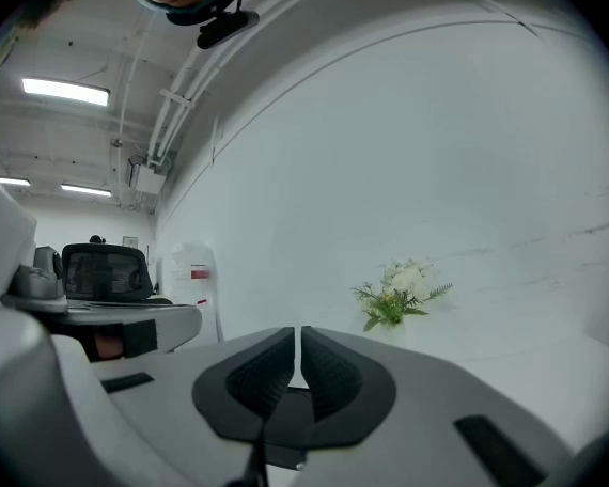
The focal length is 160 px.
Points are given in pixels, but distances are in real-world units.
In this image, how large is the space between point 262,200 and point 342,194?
433mm

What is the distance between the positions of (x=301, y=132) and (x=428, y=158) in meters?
0.555

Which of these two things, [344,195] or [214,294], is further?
[214,294]

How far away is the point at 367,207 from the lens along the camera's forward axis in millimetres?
499

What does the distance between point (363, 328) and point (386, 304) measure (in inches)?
8.85

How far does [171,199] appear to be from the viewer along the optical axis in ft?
7.627

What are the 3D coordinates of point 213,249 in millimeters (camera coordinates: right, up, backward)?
(-670, -41, -1093)

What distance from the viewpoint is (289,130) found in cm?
74.3

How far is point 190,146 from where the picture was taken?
1935mm

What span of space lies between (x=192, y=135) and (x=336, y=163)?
2.713 m

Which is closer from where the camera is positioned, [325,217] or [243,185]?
[325,217]

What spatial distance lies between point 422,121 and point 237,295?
114.1 centimetres

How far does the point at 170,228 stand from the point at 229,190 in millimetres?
1989

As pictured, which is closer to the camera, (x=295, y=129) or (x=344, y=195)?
(x=344, y=195)

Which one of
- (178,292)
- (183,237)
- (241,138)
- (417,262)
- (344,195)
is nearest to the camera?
(417,262)

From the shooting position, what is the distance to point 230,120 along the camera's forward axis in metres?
1.220

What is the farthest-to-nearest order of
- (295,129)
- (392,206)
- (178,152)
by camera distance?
(178,152), (295,129), (392,206)

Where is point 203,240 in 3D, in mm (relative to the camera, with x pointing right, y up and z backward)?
(-841, 26, -1220)

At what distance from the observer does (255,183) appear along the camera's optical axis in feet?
2.801

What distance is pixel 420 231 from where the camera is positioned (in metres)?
0.403

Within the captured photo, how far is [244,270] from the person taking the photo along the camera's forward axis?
2.769 ft

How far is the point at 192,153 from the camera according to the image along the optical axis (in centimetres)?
181.5

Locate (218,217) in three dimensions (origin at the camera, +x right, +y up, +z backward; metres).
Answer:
(-0.623, 0.194, -1.087)
